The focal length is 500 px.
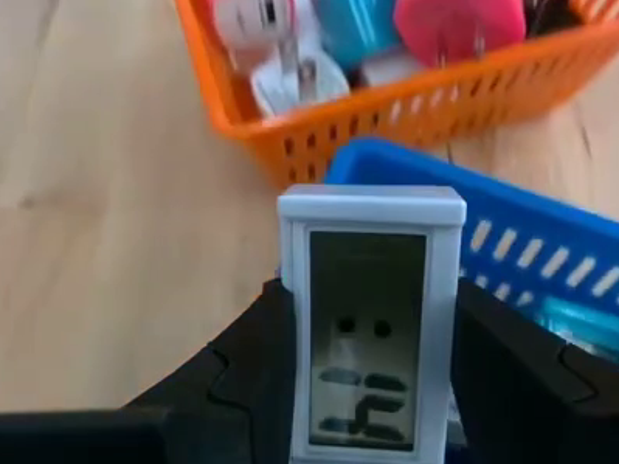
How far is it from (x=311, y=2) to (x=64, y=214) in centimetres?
12.2

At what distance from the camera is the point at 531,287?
0.142 metres

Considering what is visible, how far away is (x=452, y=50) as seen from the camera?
0.521 ft

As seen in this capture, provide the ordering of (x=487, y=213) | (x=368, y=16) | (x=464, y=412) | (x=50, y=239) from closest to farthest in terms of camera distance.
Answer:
(x=464, y=412)
(x=487, y=213)
(x=368, y=16)
(x=50, y=239)

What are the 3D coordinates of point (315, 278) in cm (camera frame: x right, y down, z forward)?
(0.1, 0.9, 9.7)

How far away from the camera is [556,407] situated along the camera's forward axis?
0.059 m

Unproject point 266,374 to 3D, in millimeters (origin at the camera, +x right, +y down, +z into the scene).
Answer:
(-6, 20, 70)

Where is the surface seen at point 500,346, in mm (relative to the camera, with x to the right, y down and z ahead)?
(28, 17, 74)

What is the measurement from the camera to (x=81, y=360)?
17.4 centimetres

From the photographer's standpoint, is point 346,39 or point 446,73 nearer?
point 446,73

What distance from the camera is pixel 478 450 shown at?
0.084 metres

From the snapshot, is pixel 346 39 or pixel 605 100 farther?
pixel 605 100

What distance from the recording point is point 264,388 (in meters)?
0.070

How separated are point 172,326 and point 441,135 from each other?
0.120 metres

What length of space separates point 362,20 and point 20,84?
0.155 meters

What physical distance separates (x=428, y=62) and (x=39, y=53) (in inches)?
6.93

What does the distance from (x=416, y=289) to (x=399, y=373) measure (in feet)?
0.057

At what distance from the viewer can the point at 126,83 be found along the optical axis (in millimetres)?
222

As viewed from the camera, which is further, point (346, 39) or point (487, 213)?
point (346, 39)

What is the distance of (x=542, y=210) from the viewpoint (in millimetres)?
124

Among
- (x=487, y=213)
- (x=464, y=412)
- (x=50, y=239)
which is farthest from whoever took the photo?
(x=50, y=239)

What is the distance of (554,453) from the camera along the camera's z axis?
0.198 feet

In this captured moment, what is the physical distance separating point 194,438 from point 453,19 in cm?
14.5
